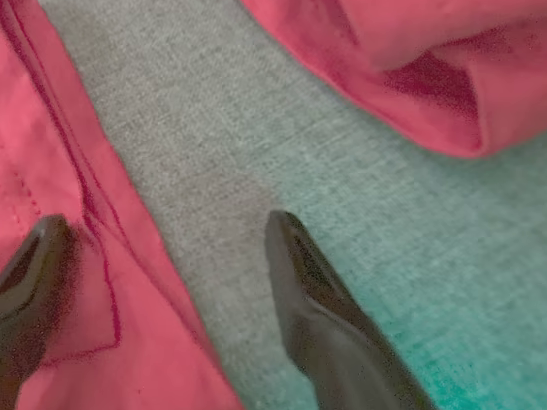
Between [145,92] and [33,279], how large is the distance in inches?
2.08

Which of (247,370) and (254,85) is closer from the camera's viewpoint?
(247,370)

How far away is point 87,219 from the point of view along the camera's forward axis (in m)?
0.099

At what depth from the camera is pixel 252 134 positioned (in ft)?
0.353

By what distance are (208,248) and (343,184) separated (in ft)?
0.097

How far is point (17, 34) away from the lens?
4.34 inches

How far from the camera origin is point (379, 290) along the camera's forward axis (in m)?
0.095

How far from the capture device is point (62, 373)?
0.303 ft

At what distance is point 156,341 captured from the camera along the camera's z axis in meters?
0.092

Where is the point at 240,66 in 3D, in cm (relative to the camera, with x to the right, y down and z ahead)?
(-0.8, -3.2, 11.5)

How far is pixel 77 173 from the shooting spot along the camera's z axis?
102 mm

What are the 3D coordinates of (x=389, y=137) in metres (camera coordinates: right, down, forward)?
(0.023, -0.014, 0.106)

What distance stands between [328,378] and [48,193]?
0.217 feet

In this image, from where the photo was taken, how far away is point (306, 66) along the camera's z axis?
11.1cm

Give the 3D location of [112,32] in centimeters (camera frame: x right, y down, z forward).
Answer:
(-4.2, -4.5, 12.2)

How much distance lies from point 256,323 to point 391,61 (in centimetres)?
5.2

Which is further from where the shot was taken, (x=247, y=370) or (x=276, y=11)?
(x=276, y=11)

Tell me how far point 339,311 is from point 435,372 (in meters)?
0.022

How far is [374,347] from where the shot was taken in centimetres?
7.6

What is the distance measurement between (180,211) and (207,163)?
0.012 meters
